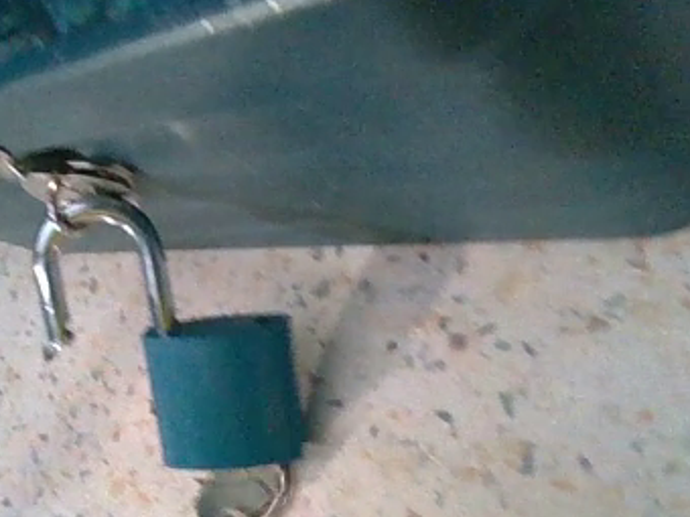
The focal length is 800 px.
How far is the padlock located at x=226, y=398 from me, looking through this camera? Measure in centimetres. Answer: Roughly 12.3 cm.
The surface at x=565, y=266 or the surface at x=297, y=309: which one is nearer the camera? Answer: The surface at x=565, y=266.
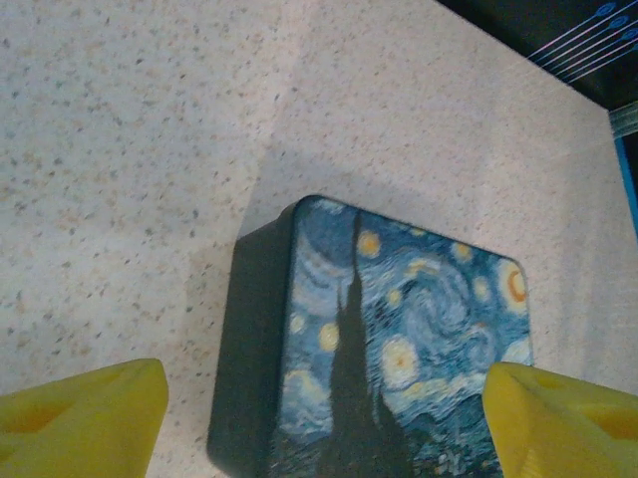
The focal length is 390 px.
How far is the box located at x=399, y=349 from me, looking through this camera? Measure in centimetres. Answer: Roughly 17.7 cm.
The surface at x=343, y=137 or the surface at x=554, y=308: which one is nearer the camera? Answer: The surface at x=343, y=137.
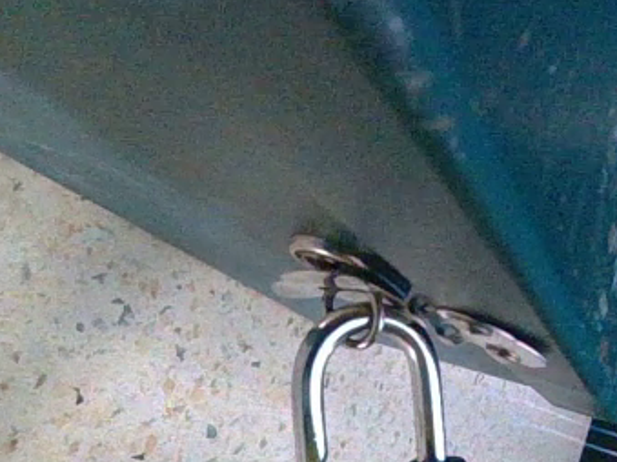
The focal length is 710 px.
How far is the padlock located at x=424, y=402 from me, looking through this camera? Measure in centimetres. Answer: Roughly 9.4 cm.
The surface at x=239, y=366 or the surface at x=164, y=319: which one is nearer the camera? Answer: The surface at x=164, y=319.
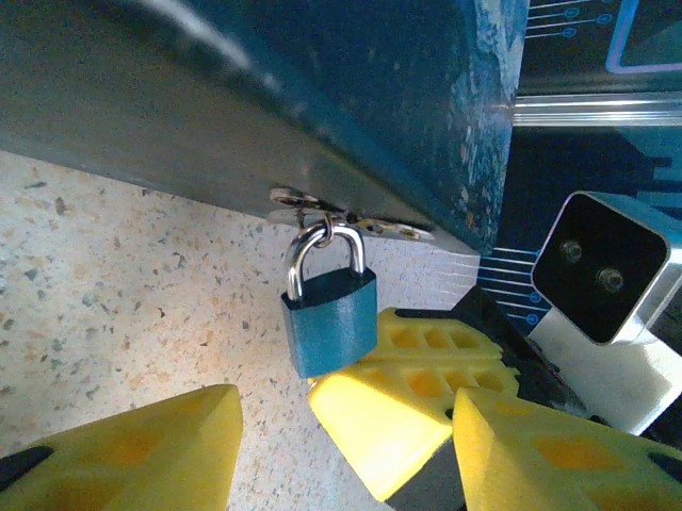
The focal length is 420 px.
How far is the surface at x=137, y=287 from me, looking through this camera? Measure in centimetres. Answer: Roughly 10.7 cm.
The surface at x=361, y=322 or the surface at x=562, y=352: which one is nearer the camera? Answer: The surface at x=361, y=322.
